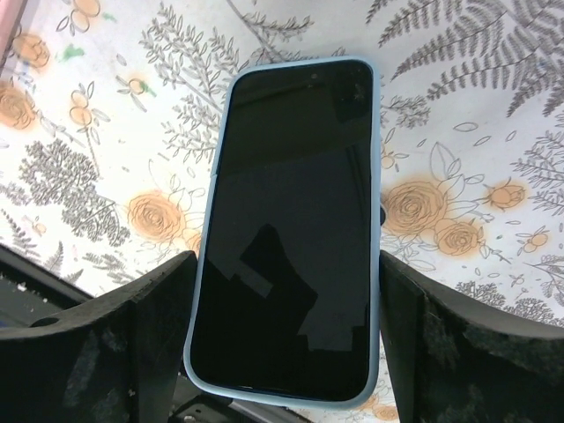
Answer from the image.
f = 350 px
Q1. The spot at <365, 112> nearer to the lens than the spot at <92, 238>?
A1. Yes.

Q2. The spot at <8, 287> vs the spot at <421, 339>: is the first one farther from the camera?
A2. Yes.

Q3. I'd like the distance from the camera to the spot at <392, 221>. Reply in plain English.
A3. It's 8.9 in away.

Q4. If I drew a straight line from the spot at <8, 287> to the spot at <365, 112>, how long would it be? Reply in plain English.
A4. That's roughly 12.6 in.

Q5. Is it the case that the spot at <165, 52> lies farther from the camera than the spot at <296, 305>?
A5. Yes.

